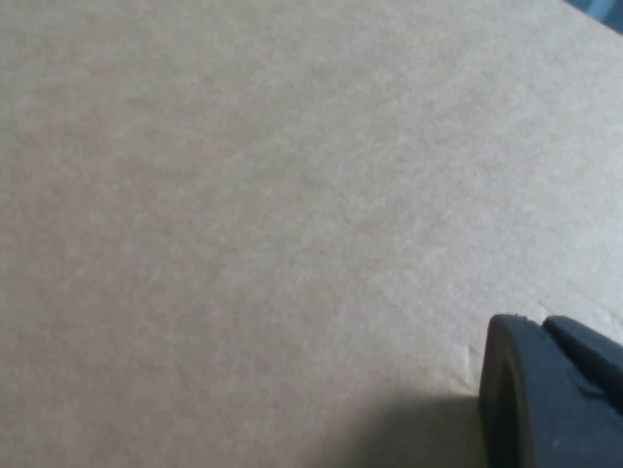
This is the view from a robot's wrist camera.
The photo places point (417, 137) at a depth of 24 centimeters.
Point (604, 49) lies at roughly 34 centimeters from the camera.
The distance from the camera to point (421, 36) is 30 centimeters.
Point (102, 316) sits 15 centimeters from the camera.
